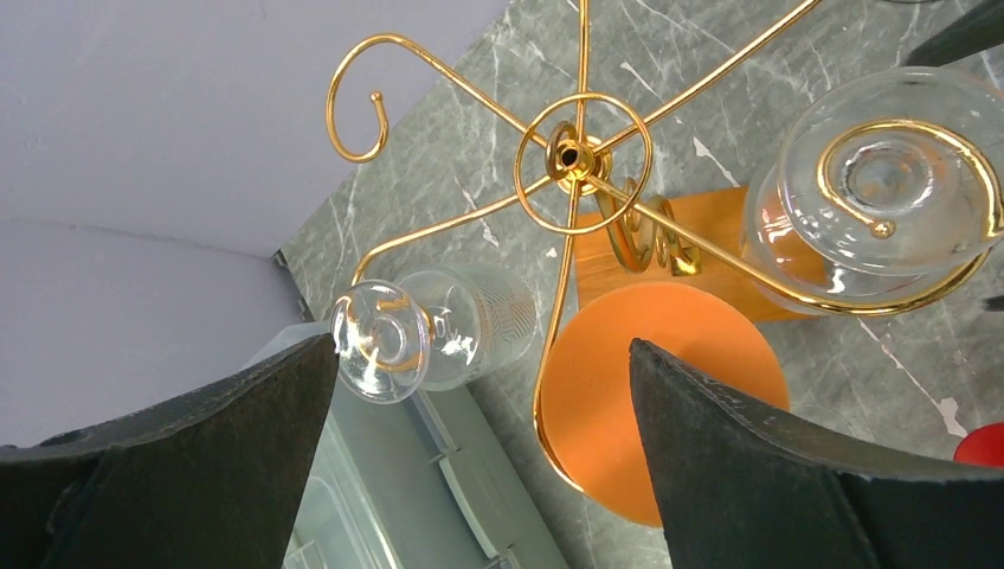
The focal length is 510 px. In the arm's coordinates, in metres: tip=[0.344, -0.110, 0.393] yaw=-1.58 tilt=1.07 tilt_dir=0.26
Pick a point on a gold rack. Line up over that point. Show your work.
Gold rack: pixel (577, 153)
Where the gripper would land: (671, 351)
Gap right in the image ≈ 0.014 m (as if seen from straight overhead; perspective puts the point's pixel left of the landing spot)
Gap up in the image ≈ 0.074 m
Image right, in the arm's axes = (cos(yaw), sin(yaw)) = (cos(-1.58), sin(-1.58)) = (-0.009, -1.000)
Image up, in the arm's axes = (-sin(yaw), cos(yaw)) = (1.000, -0.009)
Move = gap right × image right + gap up × image up = 0.014 × (-0.009, -1.000) + 0.074 × (1.000, -0.009) = (0.074, -0.015) m
Target = tip + move = (0.344, -0.110) + (0.074, -0.015) = (0.418, -0.125) m
Length of the move = √(0.074² + (-0.015)²) = 0.076 m
Lined up to begin with (within 0.02 m)? 0.076 ≥ 0.02, so no
